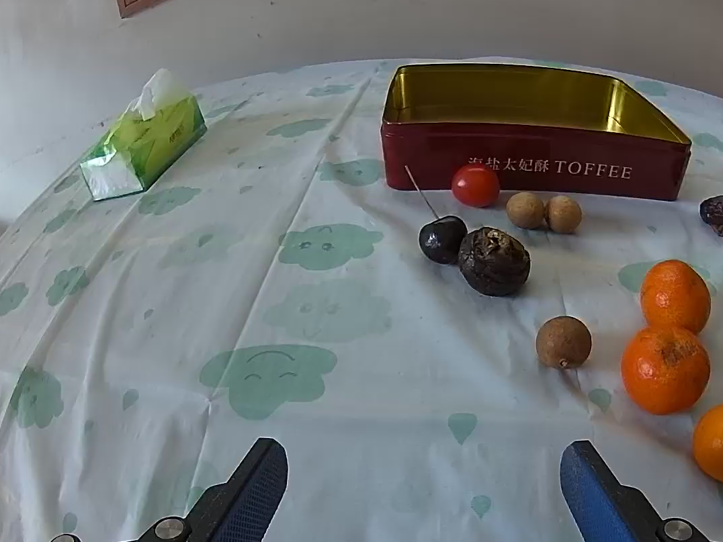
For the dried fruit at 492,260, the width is 36 mm.
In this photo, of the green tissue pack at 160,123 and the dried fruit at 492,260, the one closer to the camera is the dried fruit.
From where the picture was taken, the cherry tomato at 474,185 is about 250 mm away.
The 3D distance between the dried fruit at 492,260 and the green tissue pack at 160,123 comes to 387 mm.
